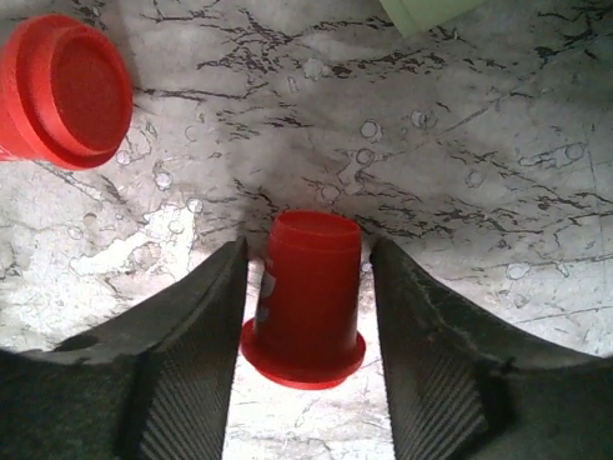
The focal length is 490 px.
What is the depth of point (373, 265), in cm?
15.0
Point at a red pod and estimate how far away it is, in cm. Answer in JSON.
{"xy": [302, 340], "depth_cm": 12.7}
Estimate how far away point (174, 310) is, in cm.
9.0
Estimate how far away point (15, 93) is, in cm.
10.2
